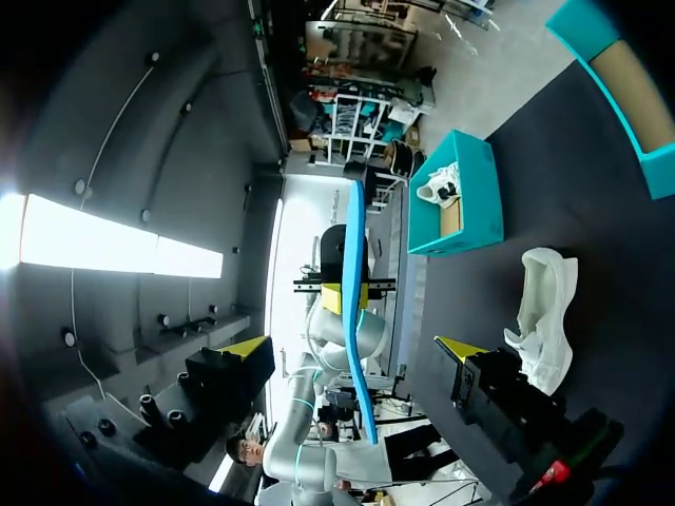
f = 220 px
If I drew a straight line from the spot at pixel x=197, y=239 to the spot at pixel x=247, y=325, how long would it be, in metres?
2.4 m
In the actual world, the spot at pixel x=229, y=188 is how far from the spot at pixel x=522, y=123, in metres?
4.7 m
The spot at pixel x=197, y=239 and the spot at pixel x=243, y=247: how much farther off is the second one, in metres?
1.8 m
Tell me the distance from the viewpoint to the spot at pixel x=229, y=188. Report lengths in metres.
3.8 m
